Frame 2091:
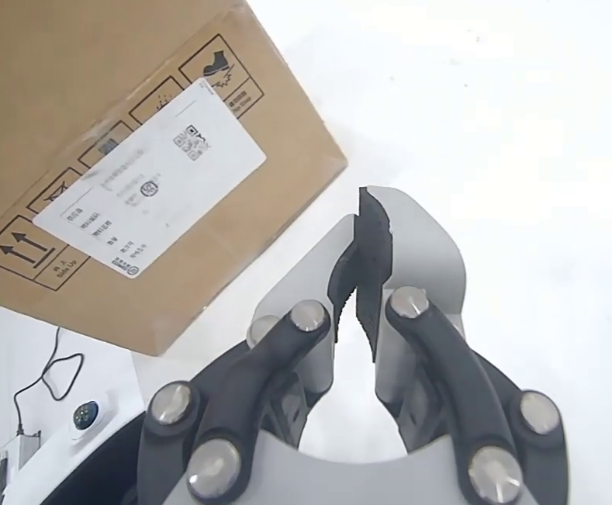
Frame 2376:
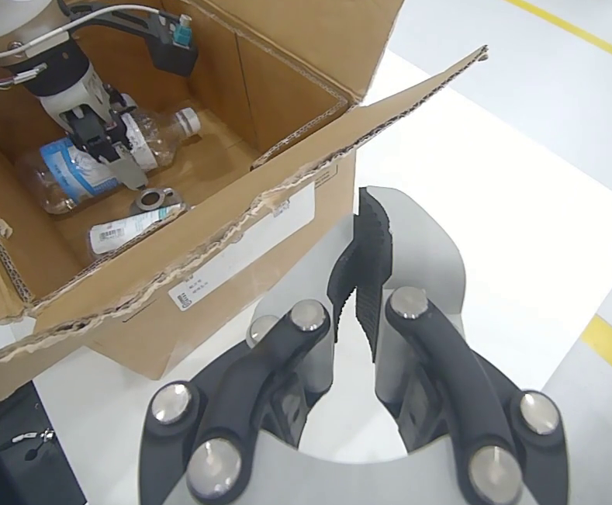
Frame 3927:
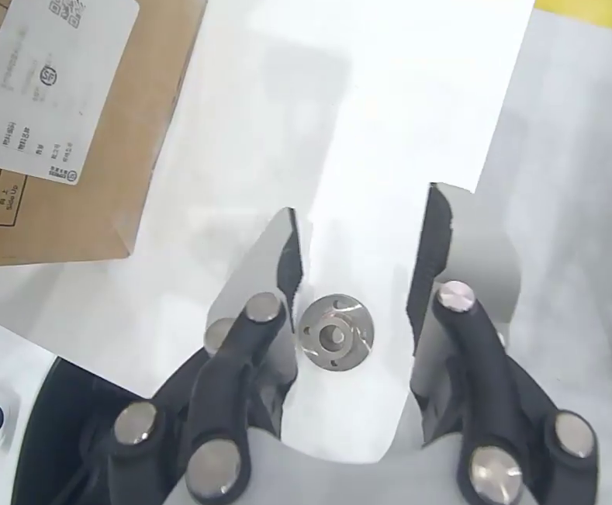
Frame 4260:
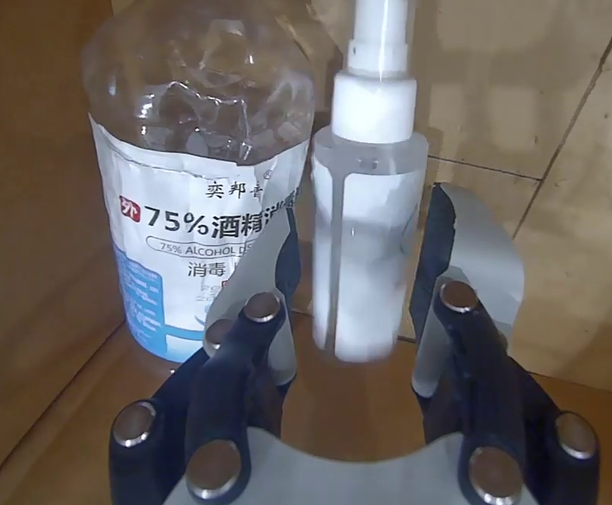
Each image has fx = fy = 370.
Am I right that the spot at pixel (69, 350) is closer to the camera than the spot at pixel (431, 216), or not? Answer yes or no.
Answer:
No
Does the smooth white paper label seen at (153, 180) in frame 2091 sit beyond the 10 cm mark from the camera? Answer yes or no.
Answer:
Yes
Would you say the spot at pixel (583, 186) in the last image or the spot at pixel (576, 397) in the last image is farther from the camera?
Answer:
The spot at pixel (576, 397) in the last image
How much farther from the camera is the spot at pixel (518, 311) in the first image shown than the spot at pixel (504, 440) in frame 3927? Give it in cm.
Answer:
14.8 cm
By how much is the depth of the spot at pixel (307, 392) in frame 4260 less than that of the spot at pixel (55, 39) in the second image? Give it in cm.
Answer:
11.3 cm
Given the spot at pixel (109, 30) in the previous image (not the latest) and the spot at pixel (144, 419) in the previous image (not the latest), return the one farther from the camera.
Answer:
The spot at pixel (109, 30) in the previous image (not the latest)
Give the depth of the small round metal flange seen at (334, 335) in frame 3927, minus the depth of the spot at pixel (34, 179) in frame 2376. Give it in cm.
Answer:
-11.8 cm
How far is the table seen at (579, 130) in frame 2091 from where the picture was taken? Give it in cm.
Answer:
Approximately 23.4 cm
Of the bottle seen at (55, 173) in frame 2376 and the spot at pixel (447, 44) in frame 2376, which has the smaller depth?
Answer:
The bottle seen at (55, 173) in frame 2376
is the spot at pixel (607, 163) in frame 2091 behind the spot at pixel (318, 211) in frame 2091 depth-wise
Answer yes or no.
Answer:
No
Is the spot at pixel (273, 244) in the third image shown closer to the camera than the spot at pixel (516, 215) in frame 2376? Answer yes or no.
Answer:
Yes
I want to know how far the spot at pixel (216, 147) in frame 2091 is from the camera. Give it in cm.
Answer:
Approximately 26.9 cm
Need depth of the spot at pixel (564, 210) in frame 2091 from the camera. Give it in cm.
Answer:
Approximately 21.7 cm
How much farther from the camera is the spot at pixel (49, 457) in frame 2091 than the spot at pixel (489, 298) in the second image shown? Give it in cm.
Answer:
37.0 cm
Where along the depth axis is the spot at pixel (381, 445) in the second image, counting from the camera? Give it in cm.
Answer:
Approximately 30.0 cm
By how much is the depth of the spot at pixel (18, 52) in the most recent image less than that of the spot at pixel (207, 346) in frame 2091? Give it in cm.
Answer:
20.8 cm
